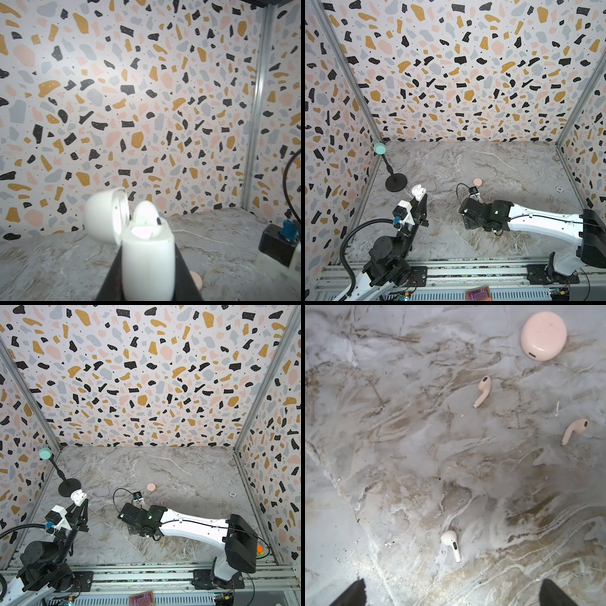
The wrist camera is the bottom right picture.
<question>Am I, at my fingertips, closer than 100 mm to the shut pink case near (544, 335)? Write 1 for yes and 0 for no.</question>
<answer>0</answer>
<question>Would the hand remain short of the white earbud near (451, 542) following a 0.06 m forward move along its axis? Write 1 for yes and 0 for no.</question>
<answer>1</answer>
